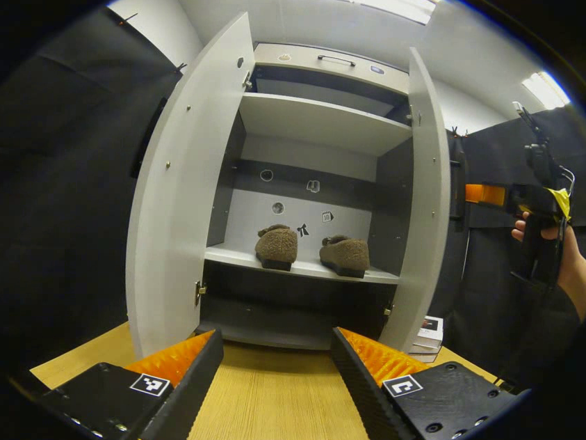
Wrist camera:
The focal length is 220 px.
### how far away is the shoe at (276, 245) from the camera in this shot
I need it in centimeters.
40.9

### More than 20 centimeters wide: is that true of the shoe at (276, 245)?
Nope.

